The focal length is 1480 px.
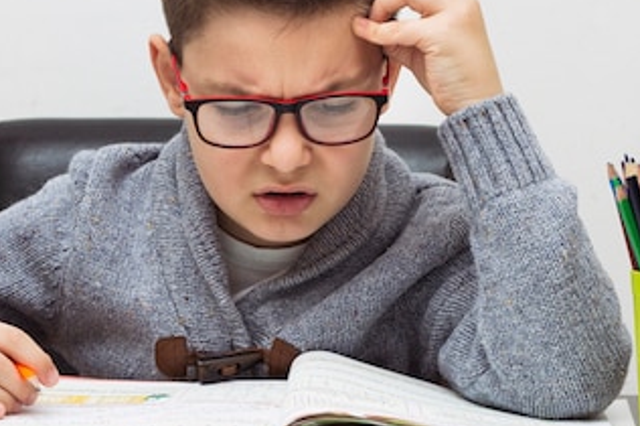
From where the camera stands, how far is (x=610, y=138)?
6.42ft

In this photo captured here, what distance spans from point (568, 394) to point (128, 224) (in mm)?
446

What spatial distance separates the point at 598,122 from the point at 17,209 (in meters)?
0.91

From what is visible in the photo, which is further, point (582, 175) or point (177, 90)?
point (582, 175)

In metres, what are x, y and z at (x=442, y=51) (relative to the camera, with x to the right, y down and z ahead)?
(0.09, -0.12, 1.13)

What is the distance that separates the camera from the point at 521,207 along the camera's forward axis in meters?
1.09

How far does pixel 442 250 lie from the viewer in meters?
1.24

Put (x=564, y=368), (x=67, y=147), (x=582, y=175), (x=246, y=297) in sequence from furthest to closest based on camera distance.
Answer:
(x=582, y=175) > (x=67, y=147) > (x=246, y=297) > (x=564, y=368)

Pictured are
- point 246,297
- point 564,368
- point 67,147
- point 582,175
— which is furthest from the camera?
point 582,175

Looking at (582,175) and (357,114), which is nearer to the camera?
(357,114)

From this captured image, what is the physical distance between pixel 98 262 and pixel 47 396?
236 millimetres

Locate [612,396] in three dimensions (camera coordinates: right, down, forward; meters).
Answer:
(0.21, 0.13, 1.07)

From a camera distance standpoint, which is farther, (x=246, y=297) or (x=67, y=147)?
(x=67, y=147)

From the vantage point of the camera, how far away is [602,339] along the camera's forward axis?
1069 mm

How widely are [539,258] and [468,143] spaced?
11 centimetres

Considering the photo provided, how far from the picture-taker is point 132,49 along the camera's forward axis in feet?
6.29

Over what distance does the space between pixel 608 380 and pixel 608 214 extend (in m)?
0.95

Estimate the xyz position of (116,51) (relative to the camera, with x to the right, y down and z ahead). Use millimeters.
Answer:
(-266, -210, 1916)

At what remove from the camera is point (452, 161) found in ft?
3.70

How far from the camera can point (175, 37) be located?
1.21 meters

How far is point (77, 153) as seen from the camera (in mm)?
1460

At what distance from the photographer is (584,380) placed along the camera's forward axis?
3.43 ft

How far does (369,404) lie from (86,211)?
0.47m
